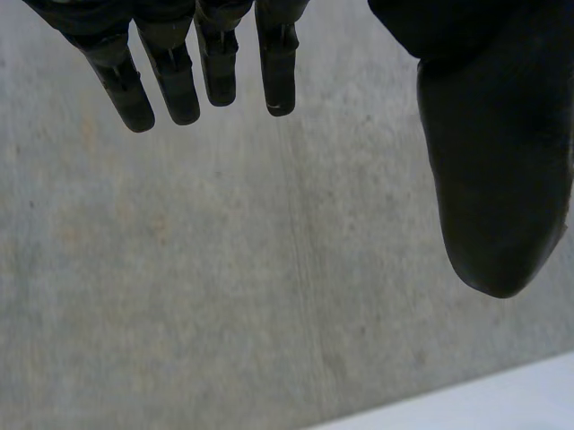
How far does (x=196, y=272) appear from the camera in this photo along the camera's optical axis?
2.051 ft

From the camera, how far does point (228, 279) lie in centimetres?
63.7

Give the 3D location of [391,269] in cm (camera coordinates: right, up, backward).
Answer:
(21.0, -10.4, -71.3)

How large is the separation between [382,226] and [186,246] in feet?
1.267

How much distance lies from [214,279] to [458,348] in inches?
20.64

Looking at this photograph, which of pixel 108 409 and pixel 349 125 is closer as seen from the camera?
pixel 108 409

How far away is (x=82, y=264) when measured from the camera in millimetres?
584

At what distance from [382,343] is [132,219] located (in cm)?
52.6

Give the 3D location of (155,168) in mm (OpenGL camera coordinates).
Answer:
(-236, 88, -626)

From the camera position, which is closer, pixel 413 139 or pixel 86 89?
pixel 86 89

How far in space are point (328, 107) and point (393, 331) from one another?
1.543 feet

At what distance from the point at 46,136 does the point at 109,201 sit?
0.150m

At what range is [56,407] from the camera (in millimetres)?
556

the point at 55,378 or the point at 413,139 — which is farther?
the point at 413,139

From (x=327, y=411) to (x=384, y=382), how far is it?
125mm

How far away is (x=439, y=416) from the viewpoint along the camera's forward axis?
0.621 m

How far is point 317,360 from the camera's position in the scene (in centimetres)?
66.0

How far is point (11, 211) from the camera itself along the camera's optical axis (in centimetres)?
56.7

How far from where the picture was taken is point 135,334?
0.592 metres

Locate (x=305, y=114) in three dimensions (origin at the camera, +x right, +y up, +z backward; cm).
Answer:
(3.5, 20.8, -70.3)

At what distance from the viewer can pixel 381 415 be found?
25.58 inches
